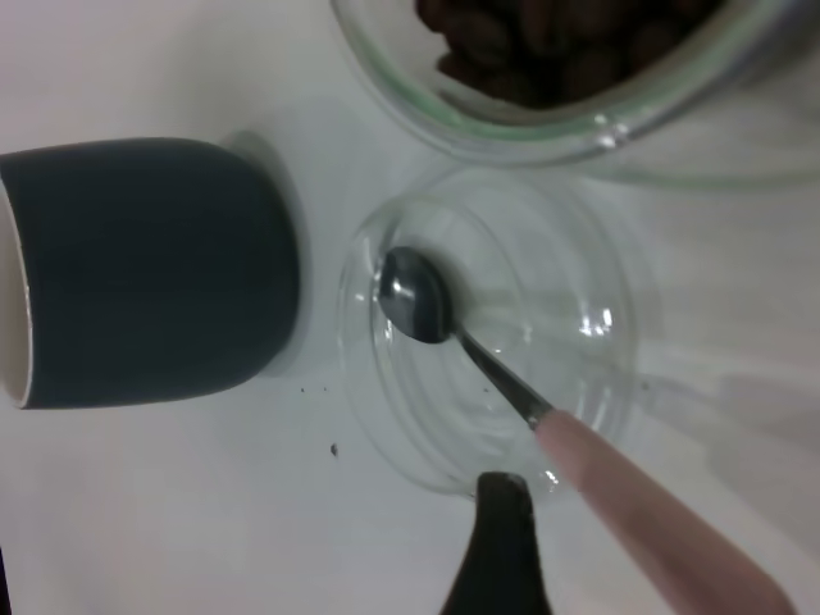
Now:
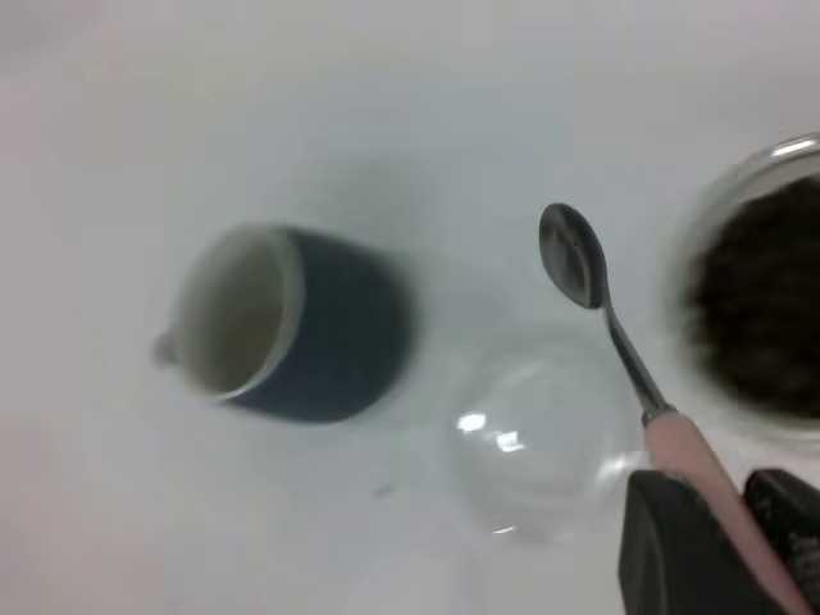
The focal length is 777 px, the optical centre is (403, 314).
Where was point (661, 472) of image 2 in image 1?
on the gripper
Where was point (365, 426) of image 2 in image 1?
[292, 370]
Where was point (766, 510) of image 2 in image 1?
on the gripper
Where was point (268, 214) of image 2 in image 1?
hidden
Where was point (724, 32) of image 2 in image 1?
out of view
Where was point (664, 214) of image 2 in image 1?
out of view
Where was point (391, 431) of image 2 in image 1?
[315, 367]
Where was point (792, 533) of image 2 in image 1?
on the gripper
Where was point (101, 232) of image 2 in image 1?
hidden
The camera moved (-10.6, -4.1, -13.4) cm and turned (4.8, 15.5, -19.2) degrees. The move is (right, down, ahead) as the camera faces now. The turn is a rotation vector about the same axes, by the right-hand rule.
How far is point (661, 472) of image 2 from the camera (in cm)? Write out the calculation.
In image 1: it moves with the camera, so can't triangulate
Depth by eye ≈ 12.3 cm
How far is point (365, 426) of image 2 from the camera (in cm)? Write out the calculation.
In image 1: (292, 370)
Lens distortion: small
With the camera's turn undone = (292, 370) rotated by (-4.8, -15.5, 19.2) degrees = (40, 362)
Parallax in x = 40 - 365 = -325 px
Pixels from centre = 40 - 403 = -363 px
Depth = (focal length · move right - pixels from centre · move ahead) / parallax = (777 · (-10.6) - (-363) · (-13.4)) / (-325) = (-8236.2 - 4864.2) / (-325) = -13100.4 / (-325) = 40.3 cm
